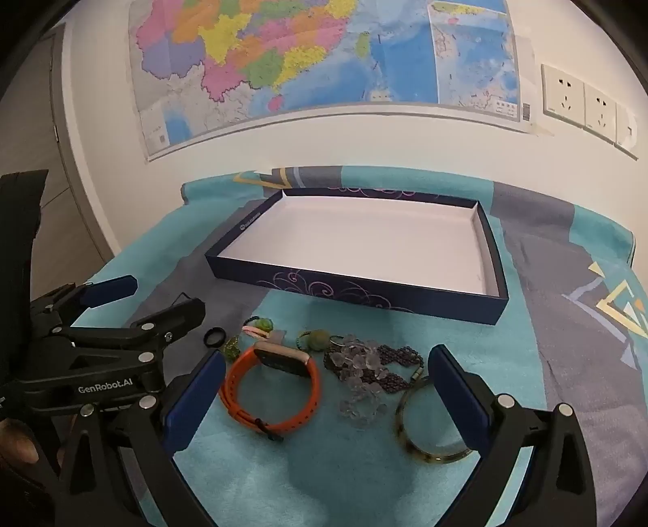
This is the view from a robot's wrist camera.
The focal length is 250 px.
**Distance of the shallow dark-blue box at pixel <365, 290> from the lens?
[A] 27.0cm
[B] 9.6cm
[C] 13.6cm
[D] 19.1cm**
[D] 19.1cm

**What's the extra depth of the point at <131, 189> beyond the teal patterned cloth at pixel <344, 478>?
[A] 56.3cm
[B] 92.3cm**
[A] 56.3cm

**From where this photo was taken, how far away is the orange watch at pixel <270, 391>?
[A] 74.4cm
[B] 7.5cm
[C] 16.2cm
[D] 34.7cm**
[C] 16.2cm

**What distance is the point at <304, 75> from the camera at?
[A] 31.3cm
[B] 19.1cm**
[A] 31.3cm

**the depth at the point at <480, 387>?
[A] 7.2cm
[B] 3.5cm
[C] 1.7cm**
[A] 7.2cm

